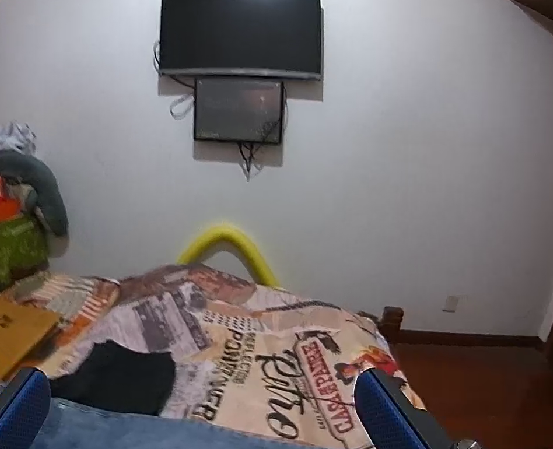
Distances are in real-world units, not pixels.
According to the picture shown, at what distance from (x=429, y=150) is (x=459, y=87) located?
0.38m

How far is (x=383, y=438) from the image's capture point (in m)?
0.09

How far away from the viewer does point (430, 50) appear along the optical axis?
1.52 metres

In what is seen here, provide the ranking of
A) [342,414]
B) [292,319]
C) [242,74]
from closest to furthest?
[342,414] → [292,319] → [242,74]

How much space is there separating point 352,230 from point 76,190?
1409 millimetres

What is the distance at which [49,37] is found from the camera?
1460 millimetres

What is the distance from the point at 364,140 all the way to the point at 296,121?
0.33m

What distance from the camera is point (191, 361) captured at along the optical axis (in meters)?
0.73

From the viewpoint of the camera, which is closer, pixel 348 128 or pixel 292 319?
pixel 292 319

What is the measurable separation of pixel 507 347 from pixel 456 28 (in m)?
1.82

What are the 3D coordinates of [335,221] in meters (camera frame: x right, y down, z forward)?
(0.283, -0.019, 1.713)

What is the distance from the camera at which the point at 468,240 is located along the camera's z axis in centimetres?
173.4

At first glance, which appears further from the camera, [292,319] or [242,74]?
[242,74]

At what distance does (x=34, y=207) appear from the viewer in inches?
59.81

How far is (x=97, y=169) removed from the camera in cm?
164.0

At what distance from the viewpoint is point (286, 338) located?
2.638 ft

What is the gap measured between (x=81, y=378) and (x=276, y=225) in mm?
1238

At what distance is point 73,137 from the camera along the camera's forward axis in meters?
1.59

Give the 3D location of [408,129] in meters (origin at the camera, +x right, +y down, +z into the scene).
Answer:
(0.642, -0.461, 1.608)

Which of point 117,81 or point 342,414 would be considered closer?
point 342,414

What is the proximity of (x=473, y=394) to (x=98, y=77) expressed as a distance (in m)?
2.38

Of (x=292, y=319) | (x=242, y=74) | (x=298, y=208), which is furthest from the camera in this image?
(x=298, y=208)

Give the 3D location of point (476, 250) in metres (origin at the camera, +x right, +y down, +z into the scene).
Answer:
(1.102, 0.100, 1.748)
